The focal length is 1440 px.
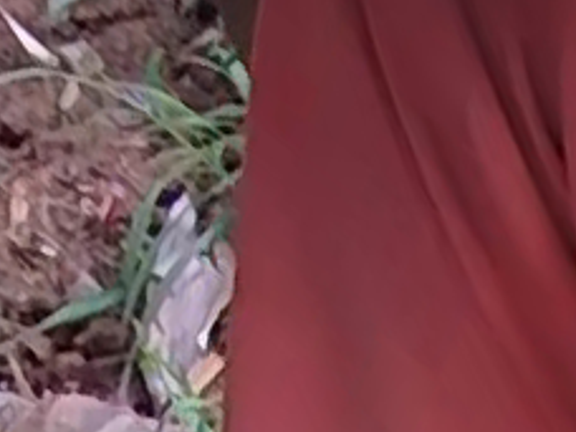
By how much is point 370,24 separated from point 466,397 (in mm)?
77

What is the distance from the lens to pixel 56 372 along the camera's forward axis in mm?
1328

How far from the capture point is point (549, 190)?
262mm

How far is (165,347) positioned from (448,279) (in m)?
1.00

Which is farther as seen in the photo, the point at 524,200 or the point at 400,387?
the point at 400,387

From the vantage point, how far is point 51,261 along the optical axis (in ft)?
4.81

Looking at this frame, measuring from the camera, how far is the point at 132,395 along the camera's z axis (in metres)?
1.24

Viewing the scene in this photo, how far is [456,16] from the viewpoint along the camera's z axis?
0.26 meters

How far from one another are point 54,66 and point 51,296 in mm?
375

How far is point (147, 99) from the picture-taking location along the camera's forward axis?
1610 millimetres

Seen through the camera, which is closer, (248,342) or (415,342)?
(415,342)

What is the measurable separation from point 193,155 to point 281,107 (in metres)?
1.15

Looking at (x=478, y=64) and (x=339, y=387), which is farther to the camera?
(x=339, y=387)

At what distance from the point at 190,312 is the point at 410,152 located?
1.03m

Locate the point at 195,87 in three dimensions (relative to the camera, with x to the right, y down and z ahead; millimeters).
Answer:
(-105, -147, 1653)

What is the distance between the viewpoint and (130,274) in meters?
1.35

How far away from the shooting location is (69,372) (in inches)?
52.01

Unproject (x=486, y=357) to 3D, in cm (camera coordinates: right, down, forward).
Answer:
(3.9, 2.8, 28.3)

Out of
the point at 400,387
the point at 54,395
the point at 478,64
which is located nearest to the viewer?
the point at 478,64

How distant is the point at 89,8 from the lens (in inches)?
69.69

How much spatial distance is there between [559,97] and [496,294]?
4.5cm

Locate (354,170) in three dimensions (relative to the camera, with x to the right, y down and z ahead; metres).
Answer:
(0.013, -0.009, 0.288)

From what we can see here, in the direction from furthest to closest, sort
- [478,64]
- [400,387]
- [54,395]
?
[54,395], [400,387], [478,64]
